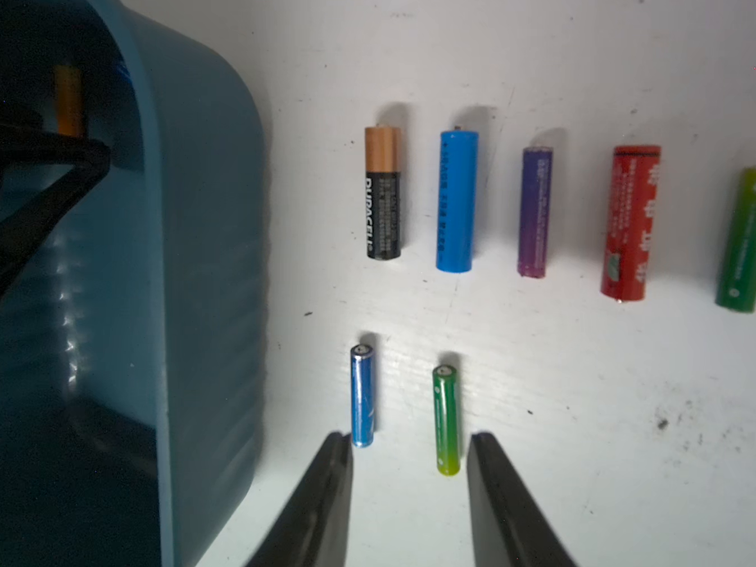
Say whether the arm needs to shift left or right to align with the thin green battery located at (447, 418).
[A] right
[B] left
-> [A]
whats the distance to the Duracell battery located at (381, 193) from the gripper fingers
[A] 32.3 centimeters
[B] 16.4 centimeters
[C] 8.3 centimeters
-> [C]
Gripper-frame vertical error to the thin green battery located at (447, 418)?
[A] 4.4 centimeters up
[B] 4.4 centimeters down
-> [B]
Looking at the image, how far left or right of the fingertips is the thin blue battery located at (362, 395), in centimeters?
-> 1.8 centimeters to the left
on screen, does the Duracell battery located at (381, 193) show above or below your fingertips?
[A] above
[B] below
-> [A]
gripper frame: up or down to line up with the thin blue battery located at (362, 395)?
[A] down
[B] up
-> [A]
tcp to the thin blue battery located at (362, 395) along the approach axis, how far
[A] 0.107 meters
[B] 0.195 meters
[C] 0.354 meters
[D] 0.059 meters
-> [D]
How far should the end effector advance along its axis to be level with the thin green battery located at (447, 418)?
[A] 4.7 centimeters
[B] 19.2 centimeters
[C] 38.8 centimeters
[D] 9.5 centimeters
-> [A]
